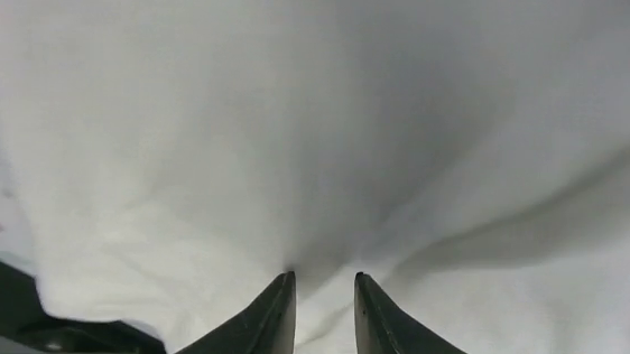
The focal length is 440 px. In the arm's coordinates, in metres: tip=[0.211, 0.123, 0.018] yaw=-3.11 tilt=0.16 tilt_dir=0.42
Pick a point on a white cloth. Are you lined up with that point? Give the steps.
White cloth: pixel (446, 126)
Going straight down, the gripper lands at: (328, 251)
Offset right in the picture ≈ 0.029 m
Offset up in the picture ≈ 0.057 m
Picture right, in the arm's axes = (cos(yaw), sin(yaw)) = (cos(-3.11), sin(-3.11)) = (-1.000, -0.032)
Picture up, in the arm's axes = (-sin(yaw), cos(yaw)) = (0.032, -1.000)
Move = offset right × picture right + offset up × picture up = 0.029 × (-1.000, -0.032) + 0.057 × (0.032, -1.000) = (-0.027, -0.058) m
Target = tip + move = (0.211, 0.123) + (-0.027, -0.058) = (0.184, 0.065) m
Length of the move = √((-0.027)² + (-0.058)²) = 0.064 m
Lined up (within 0.02 m)? 0.064 ≥ 0.02, so no
